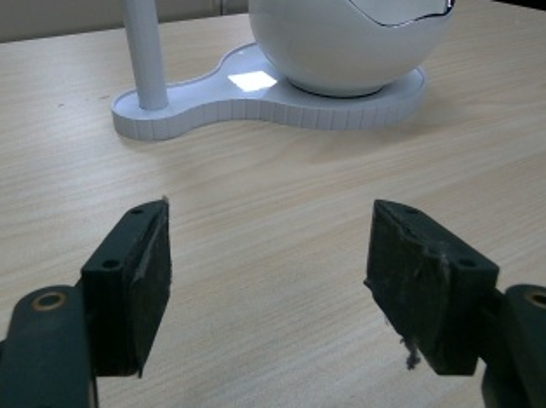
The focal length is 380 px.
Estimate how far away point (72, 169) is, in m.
0.220
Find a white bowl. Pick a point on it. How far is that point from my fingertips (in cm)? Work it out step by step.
Where the fingertips would meet: pixel (271, 224), depth ≈ 11.4 cm
White bowl: pixel (343, 40), depth ≈ 21.9 cm
Ahead = object depth - fingertip depth = 21.9 - 11.4 = 10.5 cm
Right of the fingertips ≈ 5.1 cm
Down from the fingertips ≈ -10.1 cm
Straight-line distance = √(ahead² + right² + down²) = √(10.5² + 5.1² + (-10.1)²) = 15.4 cm
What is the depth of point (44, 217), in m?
0.186
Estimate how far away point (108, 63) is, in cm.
36.5
